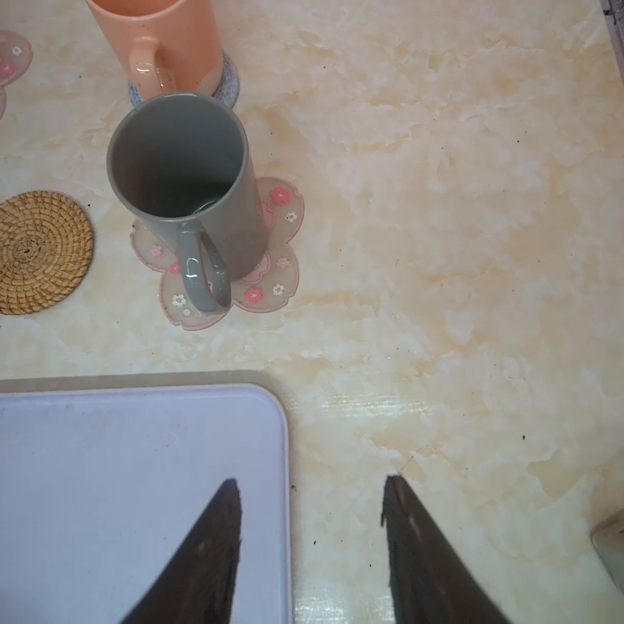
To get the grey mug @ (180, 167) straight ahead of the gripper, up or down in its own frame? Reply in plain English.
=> In gripper coordinates, the vertical direction toward the grey mug @ (180, 167) is up.
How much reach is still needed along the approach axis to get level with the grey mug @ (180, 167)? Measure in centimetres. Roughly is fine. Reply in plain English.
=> Ignoring sideways offset, the grey mug @ (180, 167) is ahead of the fingertips along the approach axis by 21 cm.
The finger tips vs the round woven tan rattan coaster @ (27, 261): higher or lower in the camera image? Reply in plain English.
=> In the camera image, the finger tips appear lower than the round woven tan rattan coaster @ (27, 261).
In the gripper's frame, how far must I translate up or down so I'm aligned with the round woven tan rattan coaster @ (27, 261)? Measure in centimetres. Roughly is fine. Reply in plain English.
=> In the end effector's frame, the vertical correction needed to align with the round woven tan rattan coaster @ (27, 261) is 2 cm down.
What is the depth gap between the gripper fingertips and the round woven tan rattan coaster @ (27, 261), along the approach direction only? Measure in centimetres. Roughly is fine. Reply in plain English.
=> The along-axis distance from the fingertips to the round woven tan rattan coaster @ (27, 261) works out to 22 cm.
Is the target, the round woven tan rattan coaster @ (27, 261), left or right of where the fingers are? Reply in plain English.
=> In this image, the round woven tan rattan coaster @ (27, 261) sits on the gripper's left.
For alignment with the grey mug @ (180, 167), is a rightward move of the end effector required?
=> No.
